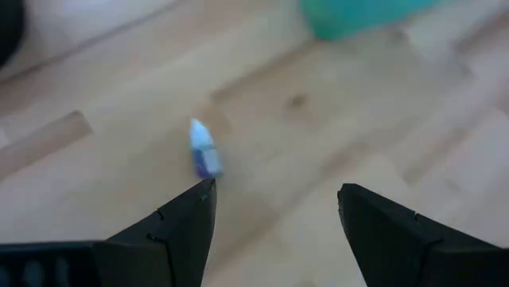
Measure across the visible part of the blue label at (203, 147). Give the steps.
Actual size ~ 1.8 cm
Endpoints: (191, 151), (213, 145)
Size in the image = sqrt((213 - 191)**2 + (151 - 145)**2) = 23 px
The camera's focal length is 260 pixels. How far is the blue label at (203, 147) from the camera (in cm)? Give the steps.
Depth = focal length * actual size / size in the image = 260 * 1.8 / 23 = 20.3 cm
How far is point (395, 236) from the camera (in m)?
0.071
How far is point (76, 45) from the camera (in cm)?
21.7
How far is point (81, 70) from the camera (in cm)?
21.4
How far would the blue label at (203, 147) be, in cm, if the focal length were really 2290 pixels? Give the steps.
Depth = focal length * actual size / size in the image = 2290 * 1.8 / 23 = 179.2 cm
